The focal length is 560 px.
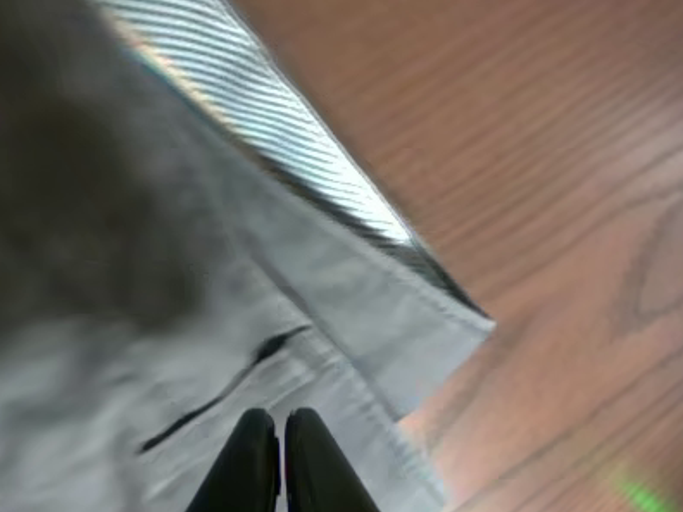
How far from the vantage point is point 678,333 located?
0.255 meters

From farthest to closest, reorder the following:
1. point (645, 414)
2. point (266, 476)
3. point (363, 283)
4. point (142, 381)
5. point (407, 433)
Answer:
1. point (645, 414)
2. point (407, 433)
3. point (363, 283)
4. point (142, 381)
5. point (266, 476)

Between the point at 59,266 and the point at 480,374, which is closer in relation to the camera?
the point at 59,266

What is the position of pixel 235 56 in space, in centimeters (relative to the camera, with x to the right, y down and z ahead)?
(-2.7, -5.1, 14.0)

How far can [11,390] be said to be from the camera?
5.43 inches

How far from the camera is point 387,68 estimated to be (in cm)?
15.5

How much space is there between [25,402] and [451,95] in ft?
0.480

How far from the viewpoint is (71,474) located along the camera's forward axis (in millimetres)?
151

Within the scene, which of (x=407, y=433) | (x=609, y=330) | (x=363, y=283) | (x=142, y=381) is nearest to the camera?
(x=142, y=381)

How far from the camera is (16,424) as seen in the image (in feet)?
0.462

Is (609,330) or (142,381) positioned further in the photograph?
(609,330)

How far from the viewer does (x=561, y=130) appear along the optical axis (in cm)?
19.2

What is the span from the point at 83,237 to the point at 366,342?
92mm

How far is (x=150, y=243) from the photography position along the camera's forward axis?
0.147 meters

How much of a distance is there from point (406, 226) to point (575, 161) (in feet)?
0.226

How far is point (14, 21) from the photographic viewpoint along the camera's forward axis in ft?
0.389

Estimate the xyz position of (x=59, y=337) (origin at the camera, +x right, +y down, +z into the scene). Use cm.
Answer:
(-7.4, 2.1, 14.1)

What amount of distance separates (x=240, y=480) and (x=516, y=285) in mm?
153

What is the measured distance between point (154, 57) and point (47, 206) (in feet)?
0.150

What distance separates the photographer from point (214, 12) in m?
0.133

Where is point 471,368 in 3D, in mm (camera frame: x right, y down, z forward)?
(45, 39, 202)

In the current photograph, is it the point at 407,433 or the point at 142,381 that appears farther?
the point at 407,433
